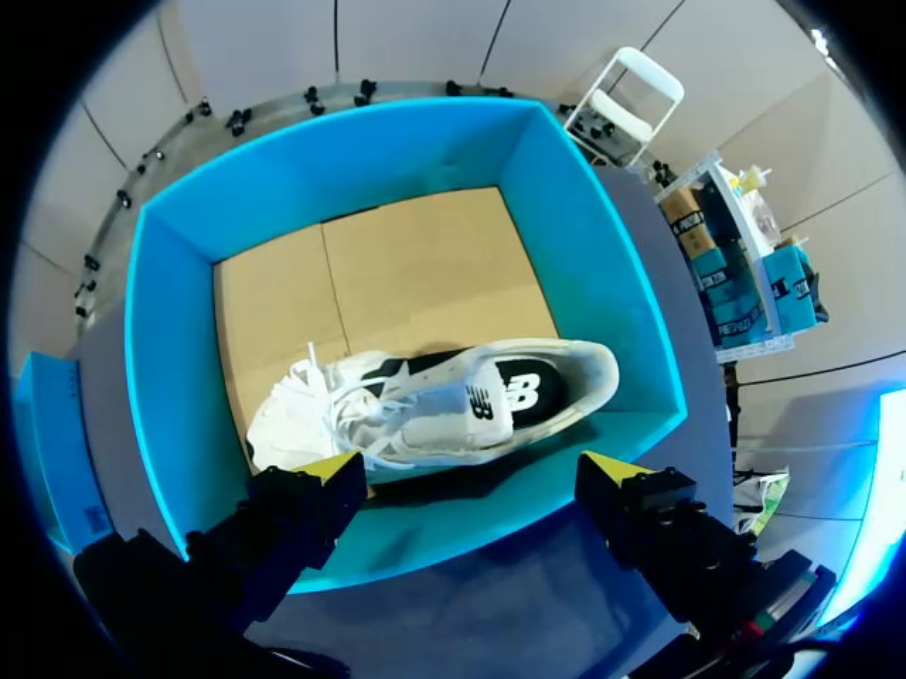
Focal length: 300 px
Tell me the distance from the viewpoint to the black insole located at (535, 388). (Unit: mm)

The depth is 251 millimeters.

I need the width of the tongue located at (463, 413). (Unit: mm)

roughly 42 millimeters

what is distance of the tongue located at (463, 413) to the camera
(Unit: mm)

Roughly 179 millimeters.

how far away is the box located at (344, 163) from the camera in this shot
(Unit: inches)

I'd say 8.1 inches.

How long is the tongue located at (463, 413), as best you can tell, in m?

That's around 0.066 meters.

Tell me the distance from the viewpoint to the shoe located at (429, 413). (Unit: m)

Depth: 0.180 meters.

